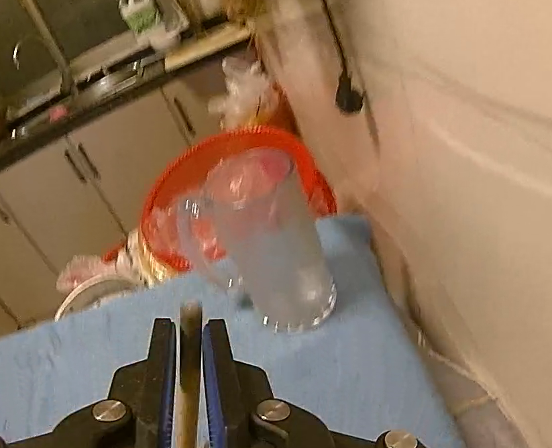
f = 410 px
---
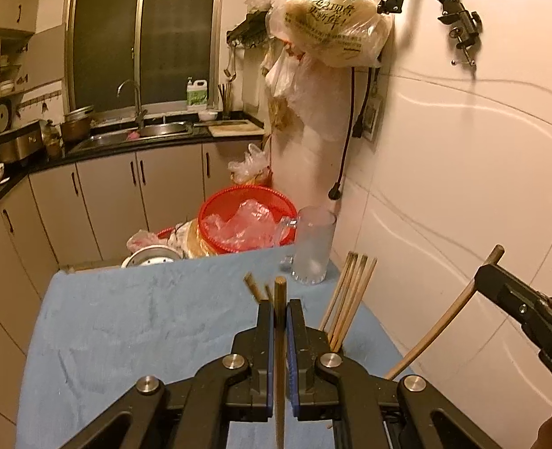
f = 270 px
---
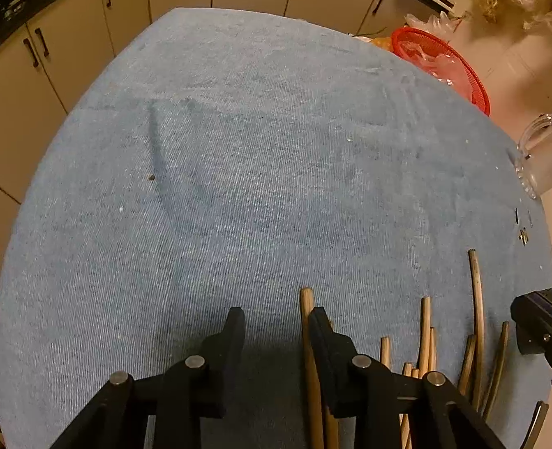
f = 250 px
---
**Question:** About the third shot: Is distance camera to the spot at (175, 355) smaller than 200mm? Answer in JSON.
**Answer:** {"estimate": true}

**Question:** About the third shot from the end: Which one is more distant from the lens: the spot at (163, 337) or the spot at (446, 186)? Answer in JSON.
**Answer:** {"estimate": "spot at (446, 186)"}

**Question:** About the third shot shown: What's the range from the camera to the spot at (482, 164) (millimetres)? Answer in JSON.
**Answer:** {"estimate_mm": 234}

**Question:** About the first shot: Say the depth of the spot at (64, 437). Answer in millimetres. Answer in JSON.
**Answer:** {"estimate_mm": 65}

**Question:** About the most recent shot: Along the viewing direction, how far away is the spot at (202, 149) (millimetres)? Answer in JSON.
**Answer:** {"estimate_mm": 153}

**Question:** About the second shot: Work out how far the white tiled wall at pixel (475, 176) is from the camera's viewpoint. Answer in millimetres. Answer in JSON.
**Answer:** {"estimate_mm": 358}

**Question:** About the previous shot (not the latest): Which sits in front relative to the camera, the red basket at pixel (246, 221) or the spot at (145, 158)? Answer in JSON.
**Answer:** {"estimate": "red basket at pixel (246, 221)"}

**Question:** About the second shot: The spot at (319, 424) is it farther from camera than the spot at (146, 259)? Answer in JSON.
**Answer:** {"estimate": false}

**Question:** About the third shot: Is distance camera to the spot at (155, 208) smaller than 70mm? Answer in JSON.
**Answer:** {"estimate": false}

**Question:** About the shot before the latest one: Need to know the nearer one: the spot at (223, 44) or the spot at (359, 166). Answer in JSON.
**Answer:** {"estimate": "spot at (359, 166)"}

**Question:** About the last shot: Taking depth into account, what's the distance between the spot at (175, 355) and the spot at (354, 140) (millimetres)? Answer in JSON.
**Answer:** {"estimate_mm": 188}

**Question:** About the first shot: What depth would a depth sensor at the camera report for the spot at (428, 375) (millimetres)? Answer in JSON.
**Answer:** {"estimate_mm": 301}

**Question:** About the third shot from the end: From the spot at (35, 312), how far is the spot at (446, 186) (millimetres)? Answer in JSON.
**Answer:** {"estimate_mm": 1791}

